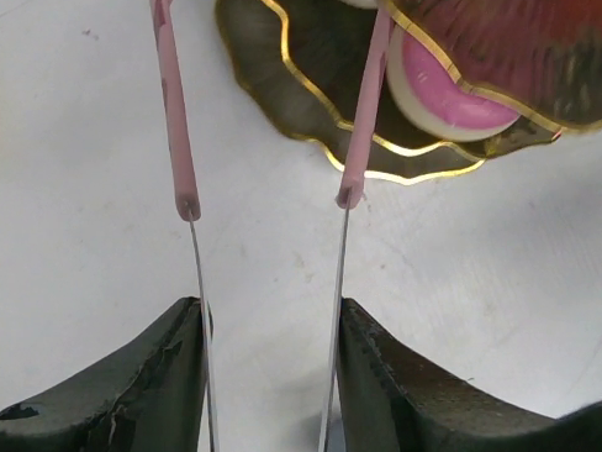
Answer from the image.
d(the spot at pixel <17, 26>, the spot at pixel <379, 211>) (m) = 0.28
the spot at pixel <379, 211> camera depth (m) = 0.39
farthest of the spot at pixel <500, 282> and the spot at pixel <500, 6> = spot at pixel <500, 282>
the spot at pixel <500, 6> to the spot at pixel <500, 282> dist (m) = 0.31
